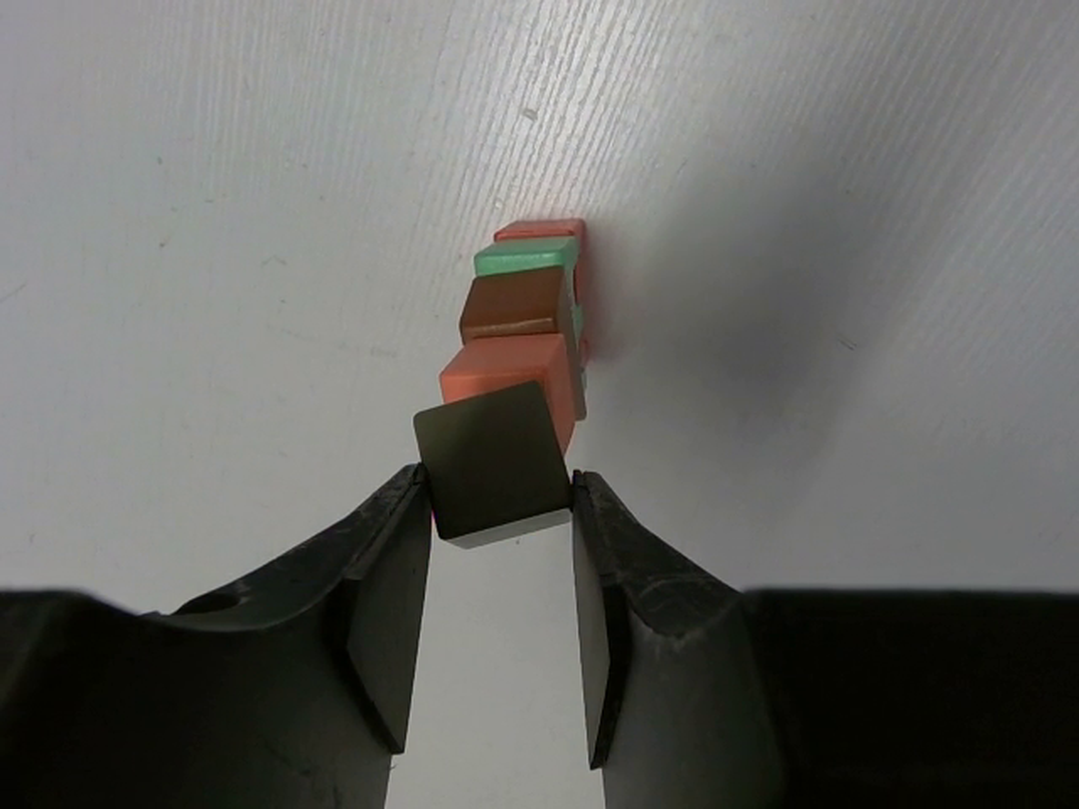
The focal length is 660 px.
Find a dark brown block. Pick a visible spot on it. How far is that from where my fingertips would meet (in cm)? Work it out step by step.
Where the fingertips would meet: pixel (503, 485), depth ≈ 14.9 cm
Dark brown block: pixel (493, 459), depth ≈ 14.1 cm
Ahead = object depth - fingertip depth = 14.1 - 14.9 = -0.8 cm
Right of the fingertips ≈ -0.2 cm
Down from the fingertips ≈ -0.6 cm
Distance = √(ahead² + right² + down²) = √((-0.8)² + (-0.2)² + (-0.6)²) = 1.0 cm
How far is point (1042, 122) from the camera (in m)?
0.219
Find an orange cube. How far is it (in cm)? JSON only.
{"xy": [503, 368], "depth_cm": 17.2}
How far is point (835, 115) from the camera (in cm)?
23.0
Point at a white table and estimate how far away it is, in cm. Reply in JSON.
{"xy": [203, 236], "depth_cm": 29.5}
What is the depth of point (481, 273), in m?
0.216
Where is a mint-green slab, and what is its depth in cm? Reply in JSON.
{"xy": [526, 257], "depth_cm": 21.2}
